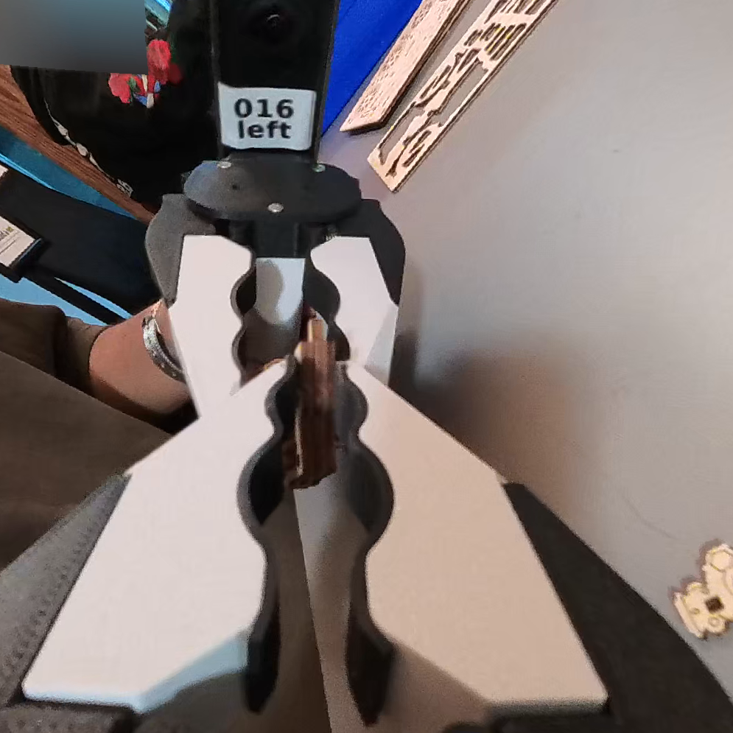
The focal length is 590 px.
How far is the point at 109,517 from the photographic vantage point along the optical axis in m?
0.082

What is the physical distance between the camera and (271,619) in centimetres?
7.0

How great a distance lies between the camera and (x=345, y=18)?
1.901ft

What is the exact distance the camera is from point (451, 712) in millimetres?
64

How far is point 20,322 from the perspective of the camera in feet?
1.246

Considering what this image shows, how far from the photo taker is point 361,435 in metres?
0.104

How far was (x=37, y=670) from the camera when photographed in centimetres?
6.0

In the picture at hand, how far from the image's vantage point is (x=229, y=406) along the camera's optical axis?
110mm

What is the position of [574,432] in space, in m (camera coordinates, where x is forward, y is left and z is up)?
(0.186, -0.062, -0.022)

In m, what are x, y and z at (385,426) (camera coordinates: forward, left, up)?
(0.108, -0.003, -0.012)

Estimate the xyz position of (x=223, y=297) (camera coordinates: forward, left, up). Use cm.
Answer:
(19.6, 4.9, 2.1)

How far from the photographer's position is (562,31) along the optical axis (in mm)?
339
